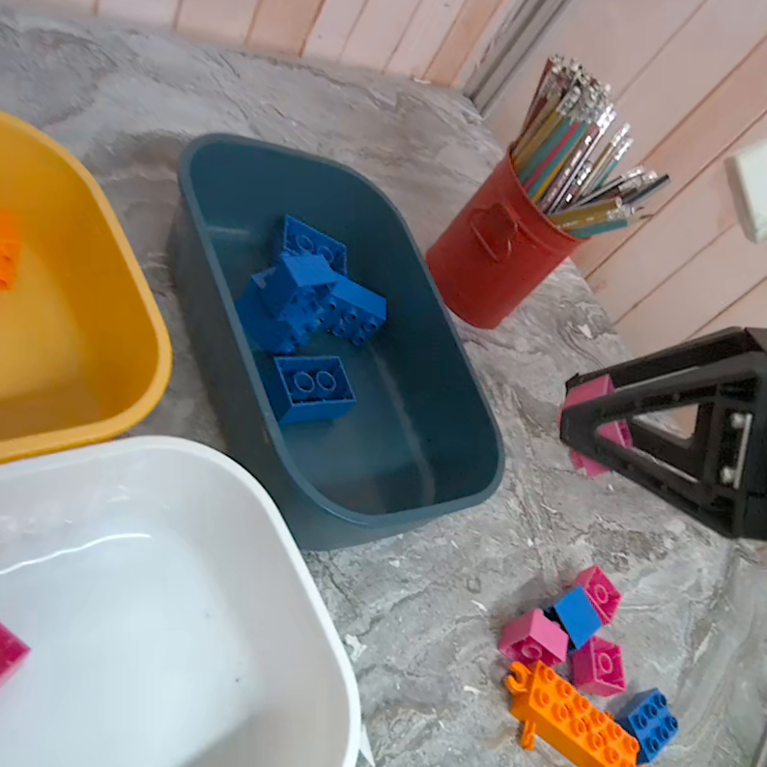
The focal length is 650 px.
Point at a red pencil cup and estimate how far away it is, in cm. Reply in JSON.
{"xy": [499, 250], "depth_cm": 52.3}
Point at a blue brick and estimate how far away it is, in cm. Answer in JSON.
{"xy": [306, 383], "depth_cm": 40.1}
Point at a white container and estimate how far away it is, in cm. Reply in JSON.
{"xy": [177, 705], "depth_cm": 29.2}
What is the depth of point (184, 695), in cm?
29.6
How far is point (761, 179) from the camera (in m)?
0.22
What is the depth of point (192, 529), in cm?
31.5
